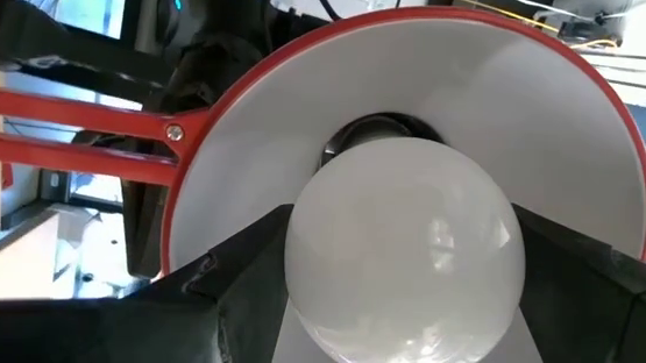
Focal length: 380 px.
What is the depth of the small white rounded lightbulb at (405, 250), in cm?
8.7
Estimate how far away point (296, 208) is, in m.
0.09
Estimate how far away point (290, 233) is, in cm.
8.9
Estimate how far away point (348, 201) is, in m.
0.09
